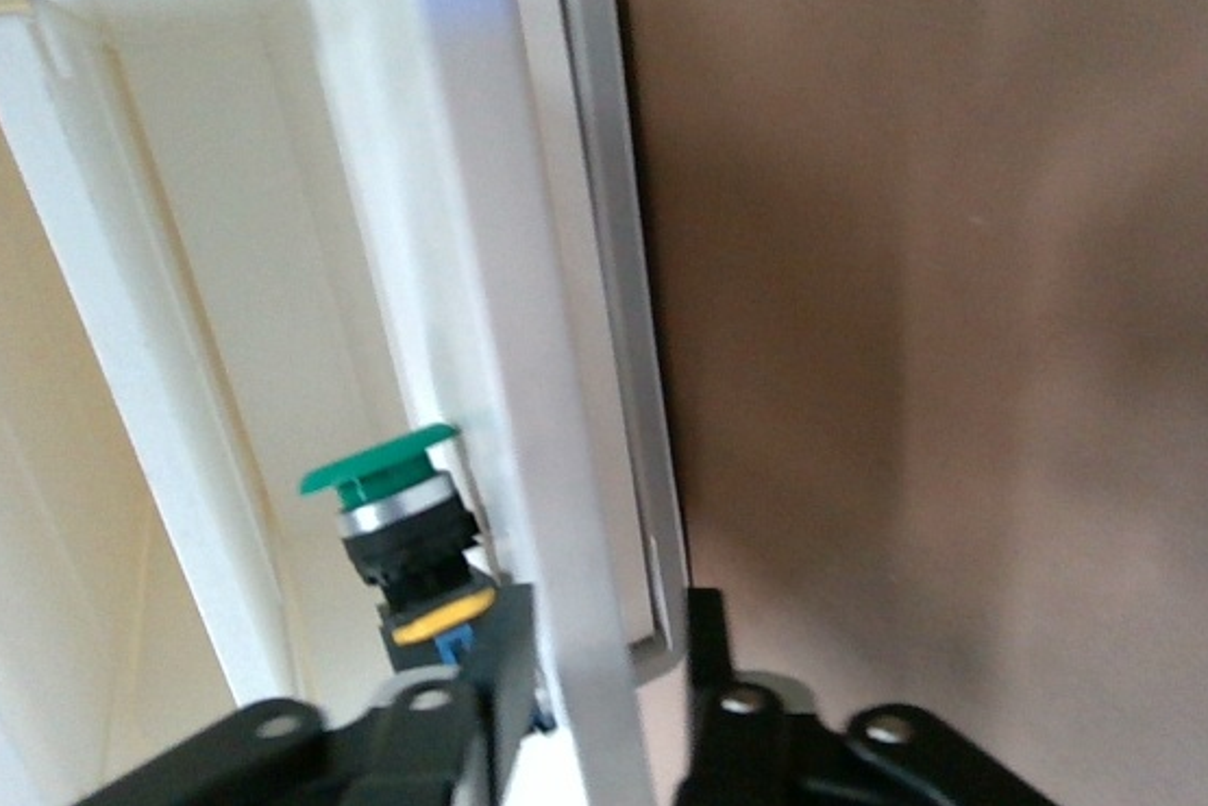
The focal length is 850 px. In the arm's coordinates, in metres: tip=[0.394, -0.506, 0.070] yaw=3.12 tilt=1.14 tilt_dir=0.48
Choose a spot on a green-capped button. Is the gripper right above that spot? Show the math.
Green-capped button: at (368, 478)
Where the gripper would land: (604, 666)
Error right in the picture ≈ -0.067 m
Error up in the picture ≈ 0.011 m
Picture right, in the arm's axes = (cos(yaw), sin(yaw)) = (cos(3.12), sin(3.12)) = (-1.000, 0.022)
Picture up, in the arm's axes = (-sin(yaw), cos(yaw)) = (-0.022, -1.000)
Move = error right × picture right + error up × picture up = -0.067 × (-1.000, 0.022) + 0.011 × (-0.022, -1.000) = (0.067, -0.012) m
New position = tip + move = (0.394, -0.506) + (0.067, -0.012) = (0.461, -0.518) m
Length of the move = √(0.067² + (-0.012)²) = 0.068 m
Lined up (within 0.02 m)? 0.068 ≥ 0.02, so no
